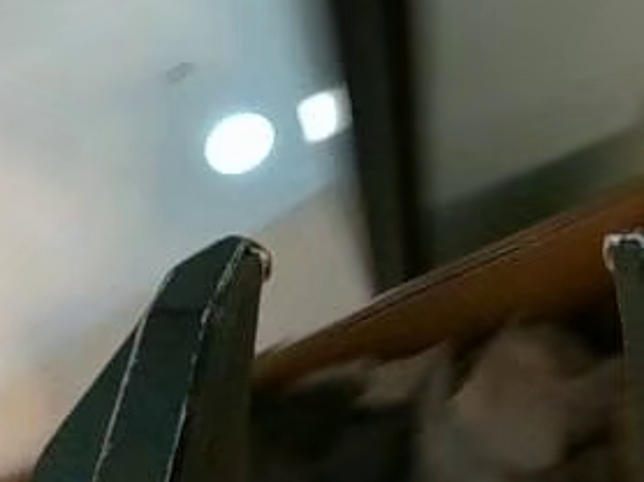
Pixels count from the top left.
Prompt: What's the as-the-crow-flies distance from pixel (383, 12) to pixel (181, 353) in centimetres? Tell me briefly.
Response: About 29.7 centimetres apart.

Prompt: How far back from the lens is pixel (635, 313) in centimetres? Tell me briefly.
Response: It's about 10.3 centimetres away.

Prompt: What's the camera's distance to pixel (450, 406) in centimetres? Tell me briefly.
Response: That's 58.2 centimetres.

